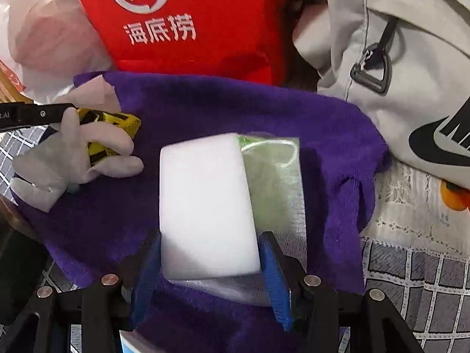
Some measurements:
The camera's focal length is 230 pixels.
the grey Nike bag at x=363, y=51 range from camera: 12.5 centimetres
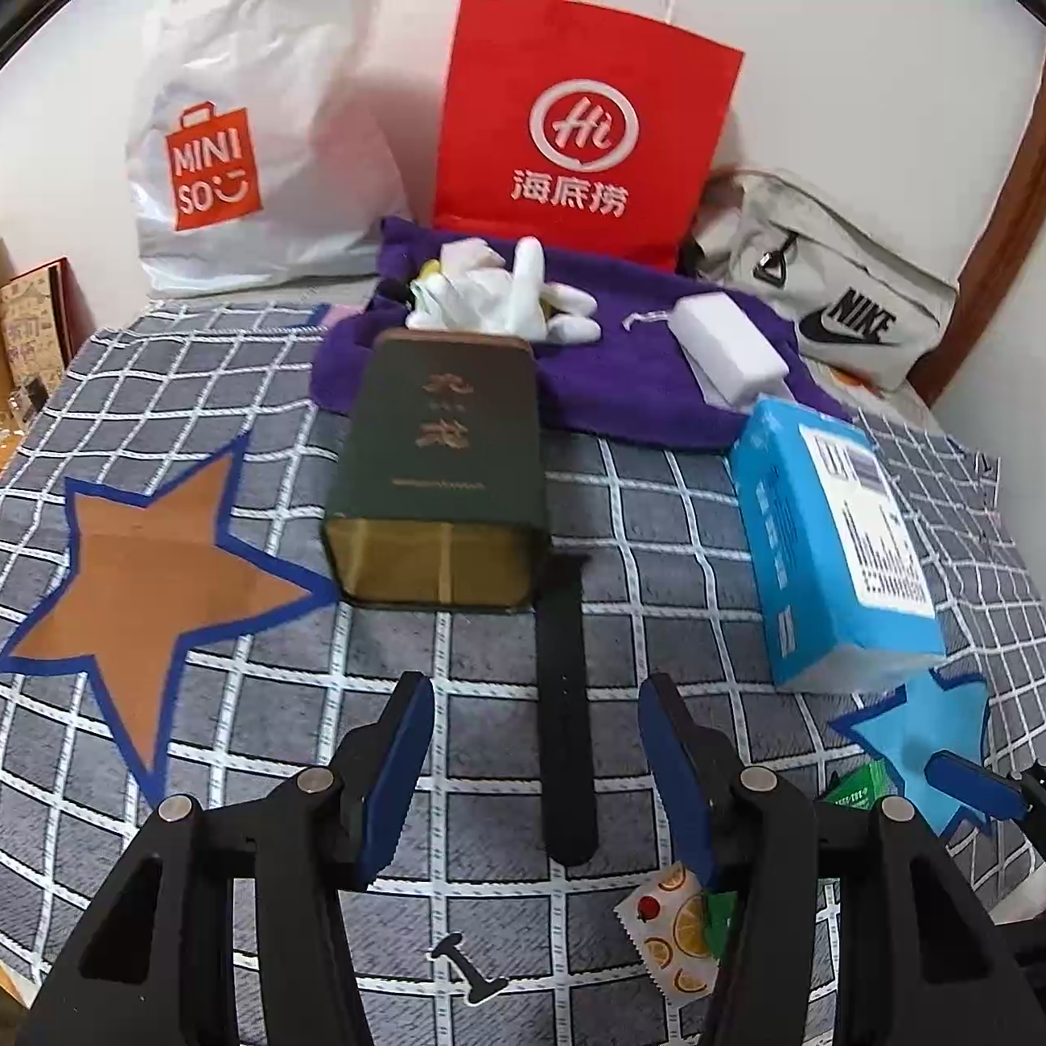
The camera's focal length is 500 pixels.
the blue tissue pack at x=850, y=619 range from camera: 17.4 centimetres
